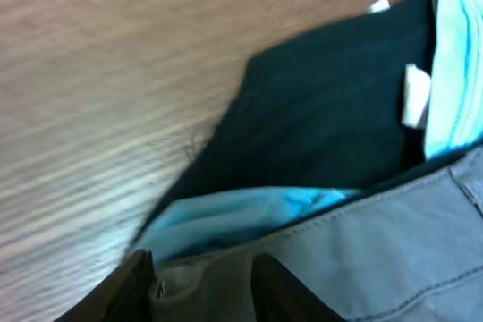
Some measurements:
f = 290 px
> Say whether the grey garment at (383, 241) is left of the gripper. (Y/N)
N
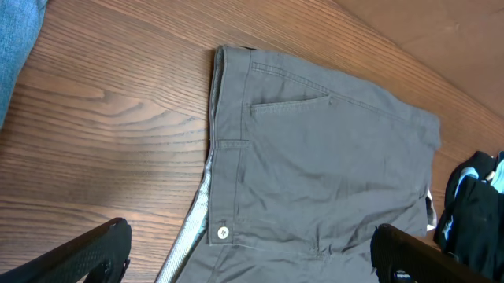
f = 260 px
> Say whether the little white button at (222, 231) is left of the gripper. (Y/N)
Y
